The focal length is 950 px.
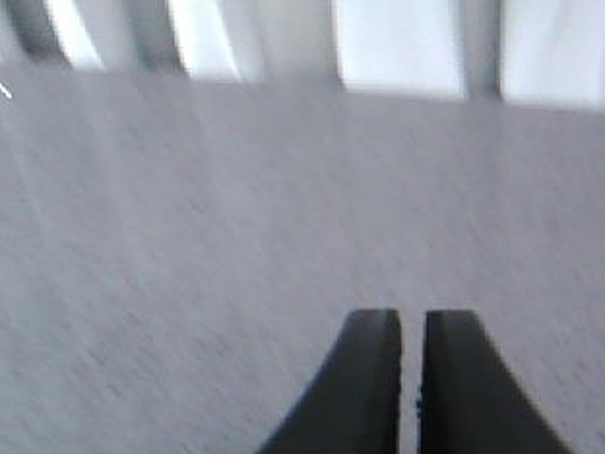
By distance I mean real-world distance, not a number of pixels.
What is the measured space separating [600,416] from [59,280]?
359 mm

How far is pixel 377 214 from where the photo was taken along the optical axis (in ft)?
2.211

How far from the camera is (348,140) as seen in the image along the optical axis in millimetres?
728

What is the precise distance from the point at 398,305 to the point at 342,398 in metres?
0.530

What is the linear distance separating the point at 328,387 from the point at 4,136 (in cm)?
72.3

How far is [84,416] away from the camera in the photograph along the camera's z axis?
1.935 ft

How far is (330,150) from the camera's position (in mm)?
722

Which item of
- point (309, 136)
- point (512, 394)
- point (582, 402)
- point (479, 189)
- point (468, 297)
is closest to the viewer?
point (512, 394)

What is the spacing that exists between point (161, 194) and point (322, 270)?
0.142 meters

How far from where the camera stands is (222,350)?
2.004 feet

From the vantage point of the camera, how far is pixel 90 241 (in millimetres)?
687

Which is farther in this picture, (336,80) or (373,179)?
(336,80)

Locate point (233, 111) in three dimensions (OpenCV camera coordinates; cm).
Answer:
(-5.5, -9.2, 76.5)

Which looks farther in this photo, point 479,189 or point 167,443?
point 479,189

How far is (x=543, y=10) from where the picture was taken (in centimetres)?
66.3

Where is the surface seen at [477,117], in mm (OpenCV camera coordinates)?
(136, -85, 728)

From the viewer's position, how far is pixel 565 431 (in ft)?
1.785

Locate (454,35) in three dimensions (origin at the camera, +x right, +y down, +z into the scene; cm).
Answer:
(11.4, -14.4, 70.6)

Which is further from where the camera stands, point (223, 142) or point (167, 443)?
point (223, 142)

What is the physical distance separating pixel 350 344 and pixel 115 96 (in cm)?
71.8

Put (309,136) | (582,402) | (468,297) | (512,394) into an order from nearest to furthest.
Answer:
1. (512,394)
2. (582,402)
3. (468,297)
4. (309,136)

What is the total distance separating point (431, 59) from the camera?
0.730m
